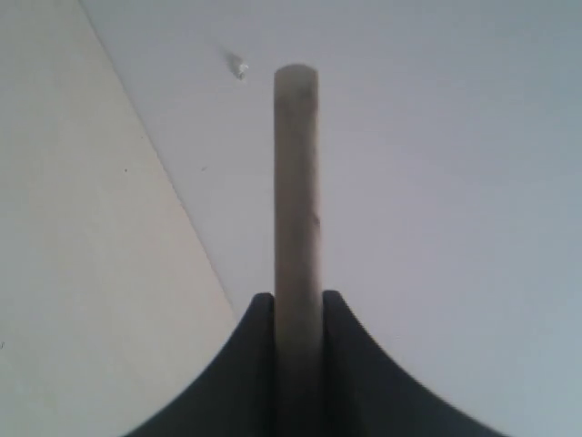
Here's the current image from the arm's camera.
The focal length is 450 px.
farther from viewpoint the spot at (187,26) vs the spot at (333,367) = The spot at (187,26).
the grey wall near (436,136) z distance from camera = 44.6 cm.
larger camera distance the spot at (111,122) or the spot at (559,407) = The spot at (559,407).
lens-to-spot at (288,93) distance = 9.1 cm.
